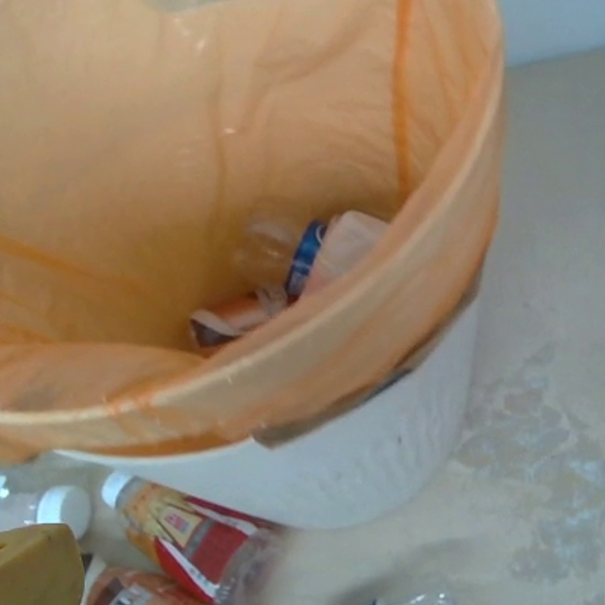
the bin at (375, 436) distance (gripper tips): 0.164 m
